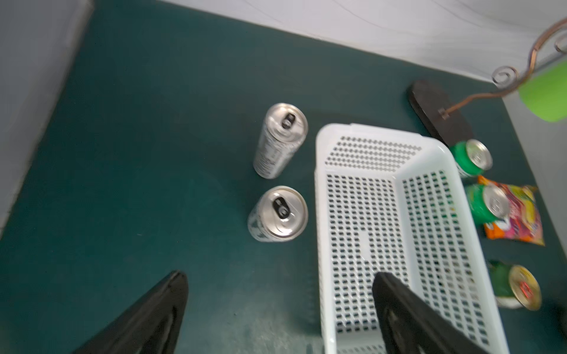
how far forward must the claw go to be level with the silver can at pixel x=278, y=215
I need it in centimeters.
11.1
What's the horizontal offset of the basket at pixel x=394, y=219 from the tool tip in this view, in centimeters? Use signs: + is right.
23.0
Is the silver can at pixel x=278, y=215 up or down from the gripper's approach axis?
down
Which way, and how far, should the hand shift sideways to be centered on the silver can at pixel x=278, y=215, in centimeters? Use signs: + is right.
-0.3
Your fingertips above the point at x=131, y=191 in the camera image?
no
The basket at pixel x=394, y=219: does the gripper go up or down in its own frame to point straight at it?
down
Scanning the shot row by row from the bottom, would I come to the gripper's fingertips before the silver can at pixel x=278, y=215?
yes
